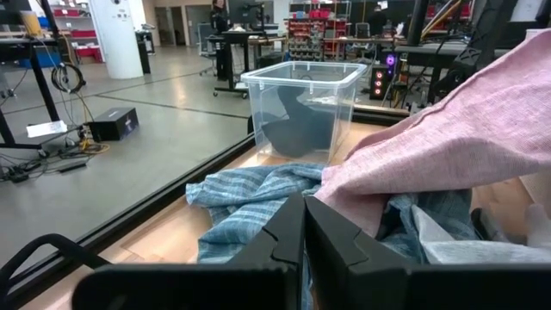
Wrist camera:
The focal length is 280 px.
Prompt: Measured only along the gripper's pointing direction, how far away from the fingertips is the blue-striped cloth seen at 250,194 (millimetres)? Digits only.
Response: 229

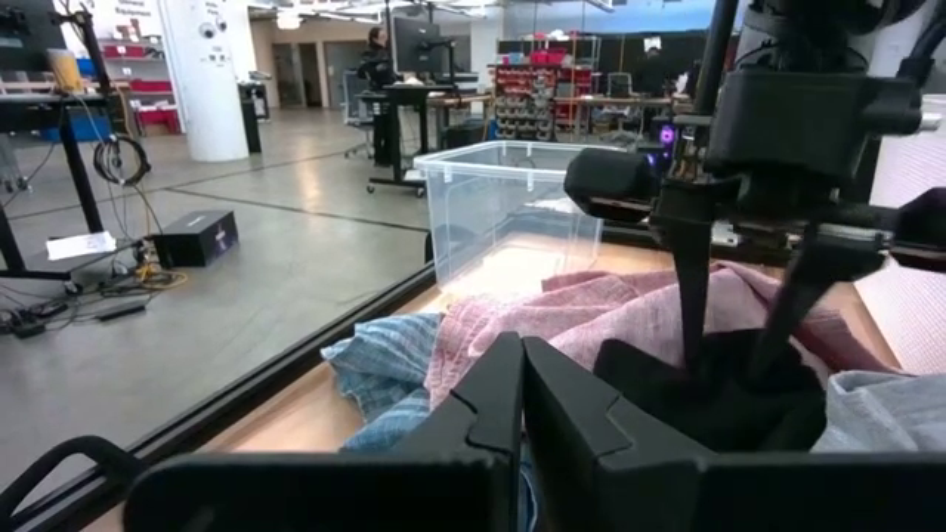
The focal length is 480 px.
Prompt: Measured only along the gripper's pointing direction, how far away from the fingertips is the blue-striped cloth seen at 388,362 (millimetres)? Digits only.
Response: 213

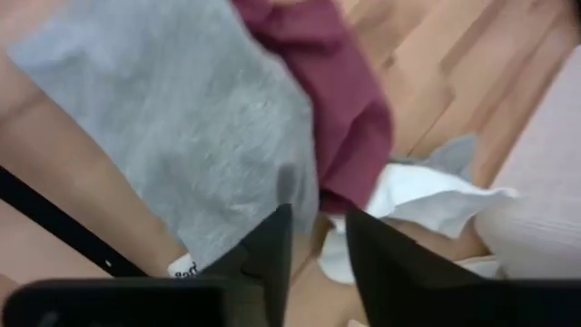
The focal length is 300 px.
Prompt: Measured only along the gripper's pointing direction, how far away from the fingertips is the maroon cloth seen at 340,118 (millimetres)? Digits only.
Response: 100

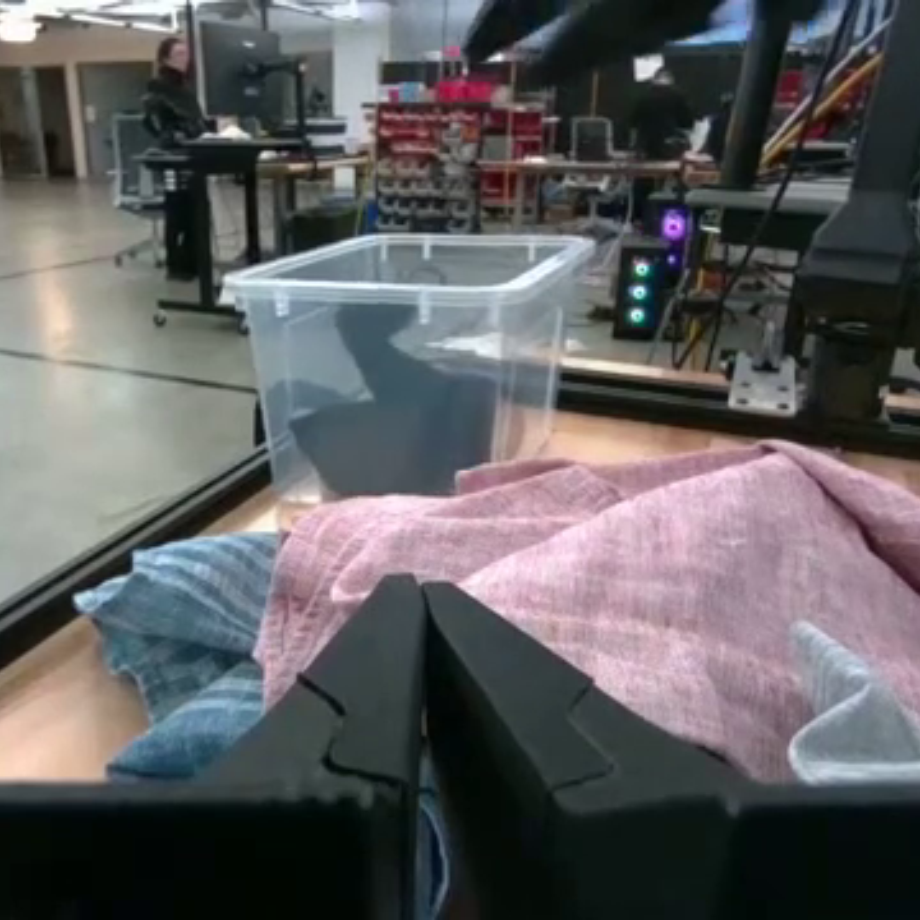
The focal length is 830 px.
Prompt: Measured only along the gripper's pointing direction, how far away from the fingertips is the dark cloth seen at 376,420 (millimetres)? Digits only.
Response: 379

